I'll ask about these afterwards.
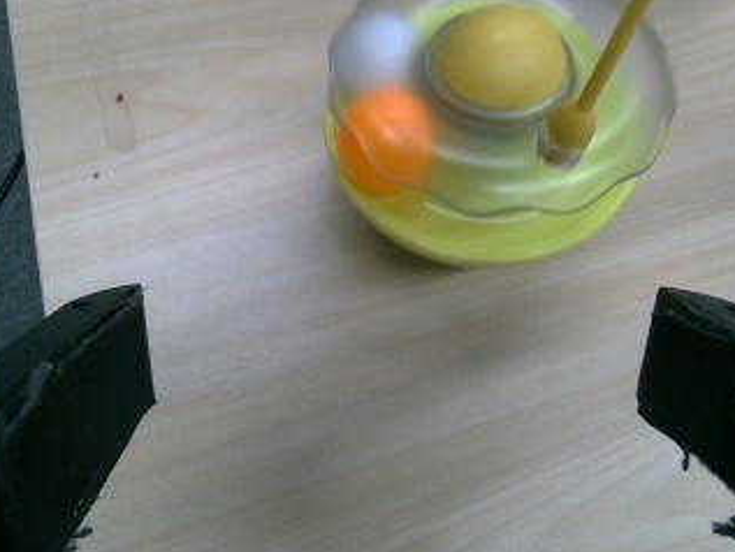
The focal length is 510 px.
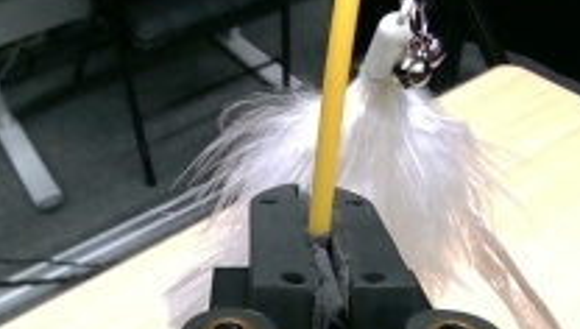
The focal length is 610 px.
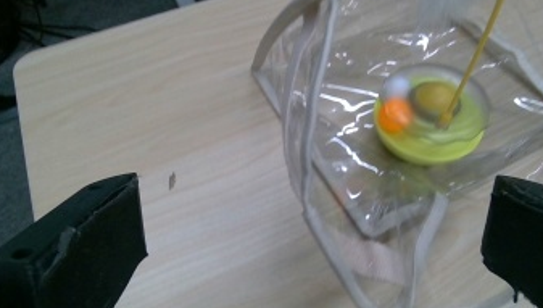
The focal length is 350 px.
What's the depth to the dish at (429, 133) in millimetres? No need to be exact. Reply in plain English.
Relative to the camera, the dish at (429, 133) sits at a depth of 258 mm.
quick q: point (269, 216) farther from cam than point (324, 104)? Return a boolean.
false
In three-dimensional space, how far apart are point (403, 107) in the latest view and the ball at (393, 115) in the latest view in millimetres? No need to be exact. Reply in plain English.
Measured point to point, point (403, 107) in the latest view and the ball at (393, 115) in the latest view are 10 mm apart.
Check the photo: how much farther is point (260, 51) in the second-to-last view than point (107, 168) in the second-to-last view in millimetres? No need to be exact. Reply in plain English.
From the camera, point (260, 51) in the second-to-last view is more distant than point (107, 168) in the second-to-last view by 349 mm.
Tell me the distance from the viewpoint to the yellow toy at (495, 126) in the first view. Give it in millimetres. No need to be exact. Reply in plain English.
The yellow toy at (495, 126) in the first view appears at a camera distance of 116 mm.
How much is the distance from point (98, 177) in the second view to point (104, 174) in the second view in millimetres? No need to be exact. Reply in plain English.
The vector from point (98, 177) in the second view to point (104, 174) in the second view has a length of 16 mm.
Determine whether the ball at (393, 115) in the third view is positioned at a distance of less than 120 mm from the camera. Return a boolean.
false
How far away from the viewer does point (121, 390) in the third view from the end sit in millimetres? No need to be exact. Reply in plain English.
From where the picture was taken, point (121, 390) in the third view from the end is about 78 mm away.
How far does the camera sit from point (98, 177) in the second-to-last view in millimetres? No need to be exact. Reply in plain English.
The depth of point (98, 177) in the second-to-last view is 1580 mm.
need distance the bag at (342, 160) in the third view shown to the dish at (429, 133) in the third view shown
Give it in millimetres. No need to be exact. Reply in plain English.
A straight line from the bag at (342, 160) in the third view shown to the dish at (429, 133) in the third view shown would be 75 mm long.
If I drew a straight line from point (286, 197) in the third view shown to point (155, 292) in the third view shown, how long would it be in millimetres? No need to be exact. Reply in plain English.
A straight line from point (286, 197) in the third view shown to point (155, 292) in the third view shown would be 122 mm long.
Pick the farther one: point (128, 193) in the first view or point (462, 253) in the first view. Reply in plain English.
As for point (128, 193) in the first view and point (462, 253) in the first view, the farther away is point (128, 193) in the first view.
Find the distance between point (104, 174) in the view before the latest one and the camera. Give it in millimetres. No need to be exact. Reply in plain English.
The image puts point (104, 174) in the view before the latest one at a depth of 1586 mm.
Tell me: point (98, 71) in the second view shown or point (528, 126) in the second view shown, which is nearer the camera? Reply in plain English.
The nearer to the camera, of point (98, 71) in the second view shown and point (528, 126) in the second view shown, is point (528, 126) in the second view shown.
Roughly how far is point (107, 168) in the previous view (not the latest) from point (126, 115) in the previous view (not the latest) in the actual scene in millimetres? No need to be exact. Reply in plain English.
In the real scene, point (107, 168) in the previous view (not the latest) and point (126, 115) in the previous view (not the latest) are separated by 237 mm, point to point.
